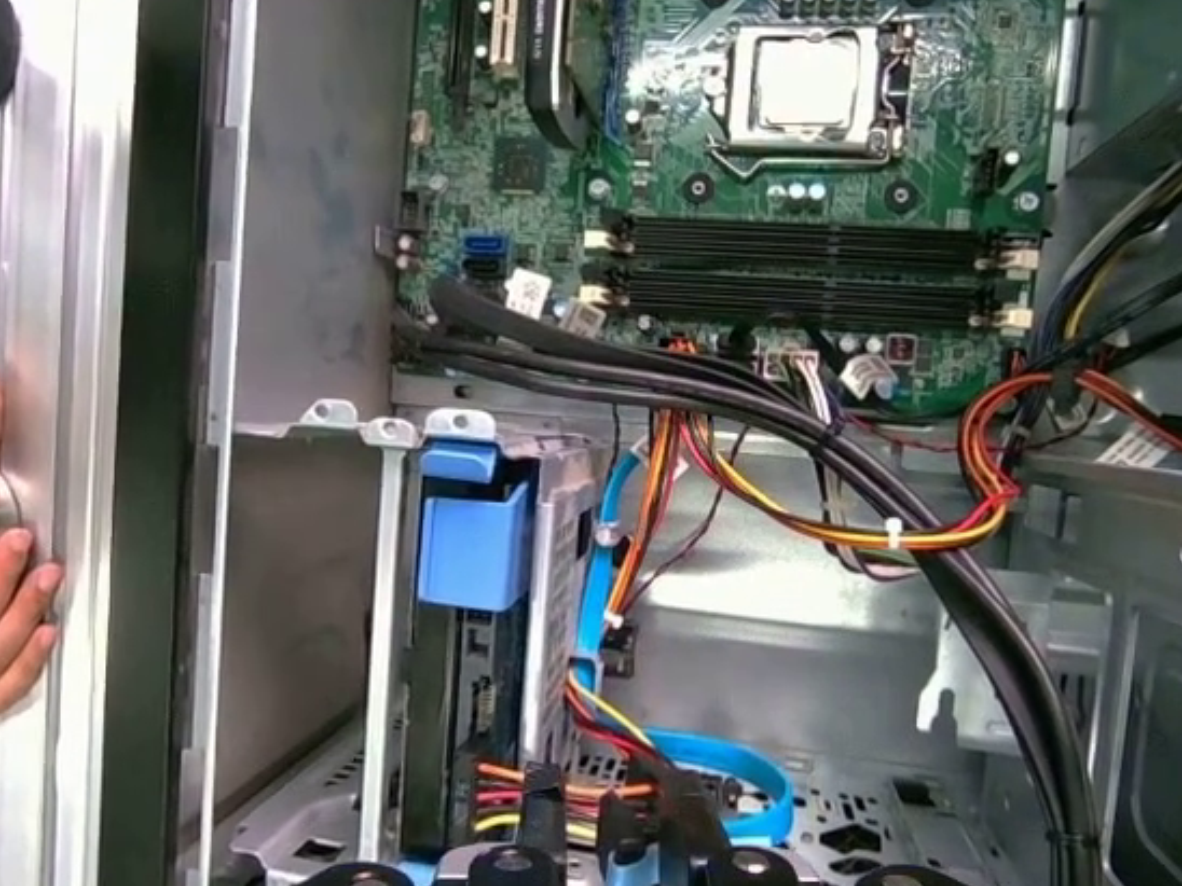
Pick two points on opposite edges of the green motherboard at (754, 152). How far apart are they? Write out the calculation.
Actual size ≈ 24.1 cm
Endpoints: (412, 123), (1044, 178)
Size in pixels = √((1044 - 412)² + (178 - 123)²) = 634 px
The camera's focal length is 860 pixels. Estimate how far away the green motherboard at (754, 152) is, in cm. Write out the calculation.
Distance from the camera = focal length × actual size / size in pixels = 860 × 24.1 / 634 = 32.7 cm
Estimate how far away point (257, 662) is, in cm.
26.8
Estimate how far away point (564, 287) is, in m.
0.340
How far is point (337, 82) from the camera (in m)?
0.296
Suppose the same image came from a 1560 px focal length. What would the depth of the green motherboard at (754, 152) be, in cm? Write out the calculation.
Distance from the camera = focal length × actual size / size in pixels = 1560 × 24.1 / 634 = 59.3 cm
